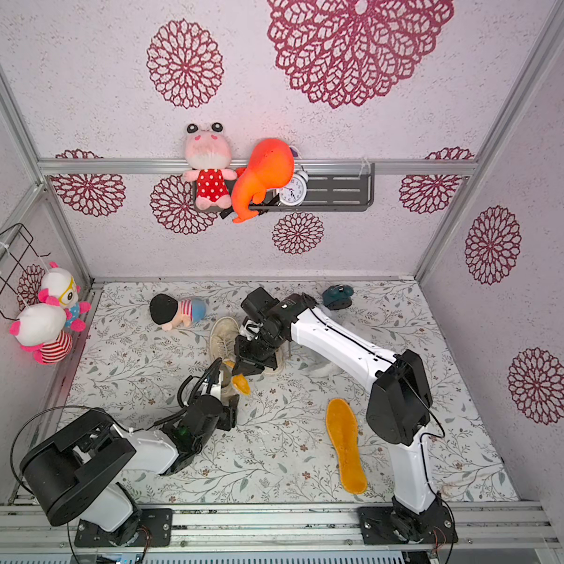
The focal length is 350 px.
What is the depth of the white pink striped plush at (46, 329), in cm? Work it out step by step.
Edge pixels: (24, 308), (67, 350)
Physical size ≈ 15.6 cm
Size in pixels = √((67 - 24)² + (350 - 308)²) = 60 px
Distance = focal length · physical size / size in pixels = 350 · 15.6 / 60 = 91.0 cm
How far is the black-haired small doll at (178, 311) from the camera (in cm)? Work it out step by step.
Edge pixels: (149, 311), (207, 311)
Physical size ≈ 17.3 cm
Size in pixels = 207 - 149 = 58 px
Distance = focal length · physical size / size in pixels = 350 · 17.3 / 58 = 104.4 cm
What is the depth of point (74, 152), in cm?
93.3
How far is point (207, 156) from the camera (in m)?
0.844
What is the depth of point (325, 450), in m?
0.864
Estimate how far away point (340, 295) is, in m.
1.101
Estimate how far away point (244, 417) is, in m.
0.919
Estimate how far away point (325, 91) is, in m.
0.826
